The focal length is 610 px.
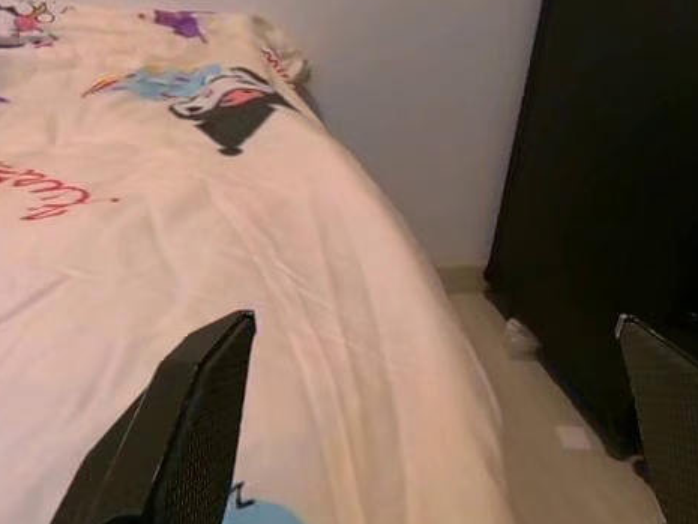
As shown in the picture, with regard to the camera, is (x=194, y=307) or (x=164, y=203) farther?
(x=164, y=203)

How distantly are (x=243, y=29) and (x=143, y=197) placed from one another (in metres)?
0.55

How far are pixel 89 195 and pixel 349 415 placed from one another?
0.723 feet

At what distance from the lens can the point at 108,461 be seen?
7.4 centimetres

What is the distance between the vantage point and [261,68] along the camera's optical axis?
720 mm

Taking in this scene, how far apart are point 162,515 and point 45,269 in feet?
0.81

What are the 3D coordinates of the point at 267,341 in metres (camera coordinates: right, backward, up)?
(-0.035, -0.268, -0.034)

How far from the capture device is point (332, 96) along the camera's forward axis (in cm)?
97.1

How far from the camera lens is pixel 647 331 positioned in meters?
0.10

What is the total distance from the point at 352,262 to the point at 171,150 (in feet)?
0.66

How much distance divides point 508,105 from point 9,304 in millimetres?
926

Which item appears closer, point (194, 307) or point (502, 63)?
point (194, 307)

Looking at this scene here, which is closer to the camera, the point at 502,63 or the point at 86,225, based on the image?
the point at 86,225

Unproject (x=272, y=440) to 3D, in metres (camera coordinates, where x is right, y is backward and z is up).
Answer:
(-0.028, -0.228, -0.066)

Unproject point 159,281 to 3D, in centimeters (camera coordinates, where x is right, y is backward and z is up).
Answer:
(-8.8, -28.8, -0.9)

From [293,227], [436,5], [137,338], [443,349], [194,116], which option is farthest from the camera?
[436,5]

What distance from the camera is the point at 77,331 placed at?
250mm

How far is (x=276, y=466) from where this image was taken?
22.0cm

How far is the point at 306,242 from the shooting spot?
0.34m

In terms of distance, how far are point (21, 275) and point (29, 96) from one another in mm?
384

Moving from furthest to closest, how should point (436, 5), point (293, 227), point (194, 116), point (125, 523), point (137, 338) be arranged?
point (436, 5) → point (194, 116) → point (293, 227) → point (137, 338) → point (125, 523)

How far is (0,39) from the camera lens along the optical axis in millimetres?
779

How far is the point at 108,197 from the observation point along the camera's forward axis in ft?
1.21
